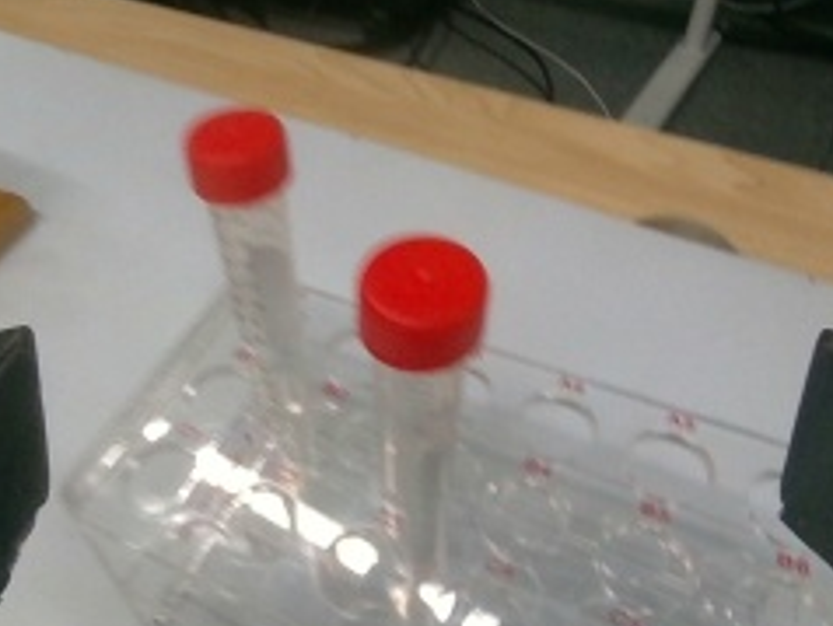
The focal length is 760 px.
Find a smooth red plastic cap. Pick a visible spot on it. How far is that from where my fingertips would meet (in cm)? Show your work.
Where the fingertips would meet: pixel (394, 358), depth ≈ 11.2 cm
Smooth red plastic cap: pixel (425, 288), depth ≈ 11.7 cm
Forward = object depth - fingertip depth = 11.7 - 11.2 = 0.5 cm
Right of the fingertips ≈ 0.5 cm
Down from the fingertips ≈ -1.0 cm
Straight-line distance = √(forward² + right² + down²) = √(0.5² + 0.5² + (-1.0)²) = 1.2 cm
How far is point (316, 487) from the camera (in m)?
0.16
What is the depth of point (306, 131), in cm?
37.1
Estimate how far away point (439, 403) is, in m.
0.13
